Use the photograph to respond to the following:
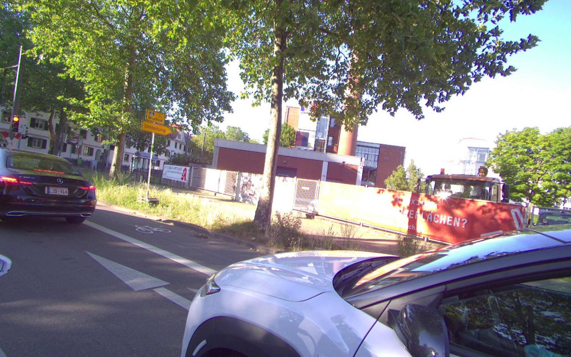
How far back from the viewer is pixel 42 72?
26404mm

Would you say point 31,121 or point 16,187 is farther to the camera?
point 31,121

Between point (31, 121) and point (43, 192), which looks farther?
point (31, 121)

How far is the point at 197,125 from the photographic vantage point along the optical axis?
19.2 meters

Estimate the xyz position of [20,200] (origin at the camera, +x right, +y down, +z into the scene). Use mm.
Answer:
(-4646, 241, 5123)

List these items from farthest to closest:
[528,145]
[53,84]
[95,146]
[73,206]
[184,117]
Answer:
[95,146], [53,84], [528,145], [184,117], [73,206]

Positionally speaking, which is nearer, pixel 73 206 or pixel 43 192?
pixel 43 192

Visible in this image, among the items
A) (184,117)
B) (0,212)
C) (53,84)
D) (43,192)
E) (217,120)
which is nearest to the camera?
(0,212)

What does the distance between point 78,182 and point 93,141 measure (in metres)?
61.8

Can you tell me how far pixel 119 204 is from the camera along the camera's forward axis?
1041 cm

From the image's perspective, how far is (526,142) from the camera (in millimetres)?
24593

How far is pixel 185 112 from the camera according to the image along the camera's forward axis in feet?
67.0

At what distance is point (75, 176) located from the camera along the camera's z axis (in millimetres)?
6206

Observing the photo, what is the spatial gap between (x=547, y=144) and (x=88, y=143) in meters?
67.3

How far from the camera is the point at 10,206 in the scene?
199 inches

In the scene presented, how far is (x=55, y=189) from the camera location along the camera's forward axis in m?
5.60

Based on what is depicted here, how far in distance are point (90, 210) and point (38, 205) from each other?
2.91 feet

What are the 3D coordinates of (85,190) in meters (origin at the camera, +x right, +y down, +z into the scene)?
(-4.15, 0.08, 6.06)

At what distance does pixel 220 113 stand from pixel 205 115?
3128 mm

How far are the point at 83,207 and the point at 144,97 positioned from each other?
1808 cm

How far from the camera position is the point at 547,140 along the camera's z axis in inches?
925

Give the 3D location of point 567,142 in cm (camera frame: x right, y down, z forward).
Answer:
(2165, -327, 2265)

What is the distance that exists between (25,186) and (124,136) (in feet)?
38.7
